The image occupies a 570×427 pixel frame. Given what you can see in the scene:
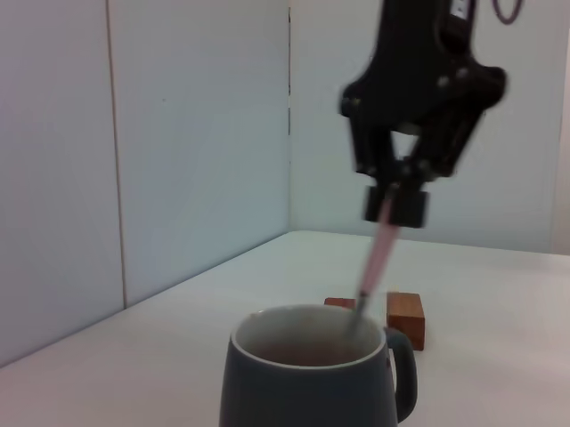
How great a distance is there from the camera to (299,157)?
94.8cm

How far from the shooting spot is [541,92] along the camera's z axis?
0.78m

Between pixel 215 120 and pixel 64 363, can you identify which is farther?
pixel 215 120

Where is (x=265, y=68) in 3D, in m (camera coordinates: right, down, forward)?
(-0.020, -0.227, 0.838)

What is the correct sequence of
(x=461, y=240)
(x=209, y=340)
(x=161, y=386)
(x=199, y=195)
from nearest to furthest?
(x=161, y=386)
(x=209, y=340)
(x=199, y=195)
(x=461, y=240)

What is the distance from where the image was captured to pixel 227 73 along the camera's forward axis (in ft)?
2.42

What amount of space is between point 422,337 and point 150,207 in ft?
1.05

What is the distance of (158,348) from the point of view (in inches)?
19.11

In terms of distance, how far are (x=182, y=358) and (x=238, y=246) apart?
1.109 ft

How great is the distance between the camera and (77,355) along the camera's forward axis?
0.47m

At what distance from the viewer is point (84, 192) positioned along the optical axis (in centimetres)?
51.5

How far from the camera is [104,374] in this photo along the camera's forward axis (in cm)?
43.8

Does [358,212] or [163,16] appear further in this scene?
[358,212]

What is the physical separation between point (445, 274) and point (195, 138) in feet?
1.17

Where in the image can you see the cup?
(308, 382)

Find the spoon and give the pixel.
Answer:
(378, 259)

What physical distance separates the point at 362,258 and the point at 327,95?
301 mm

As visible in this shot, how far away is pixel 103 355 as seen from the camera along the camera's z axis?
47.1cm

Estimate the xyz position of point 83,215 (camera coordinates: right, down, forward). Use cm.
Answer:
(-18.5, 0.0, 51.6)
